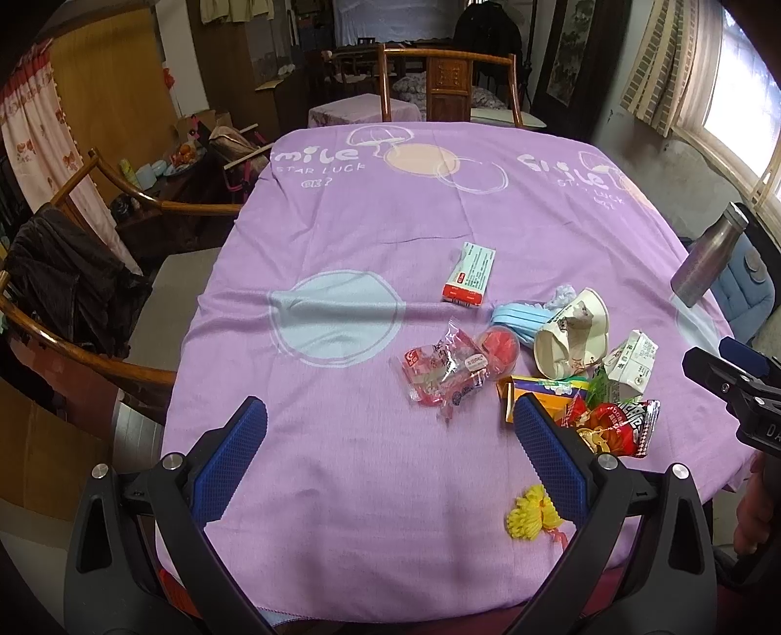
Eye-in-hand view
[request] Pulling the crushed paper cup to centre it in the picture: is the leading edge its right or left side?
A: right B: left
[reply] B
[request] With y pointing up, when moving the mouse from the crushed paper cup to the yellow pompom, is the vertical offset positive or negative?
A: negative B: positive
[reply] A
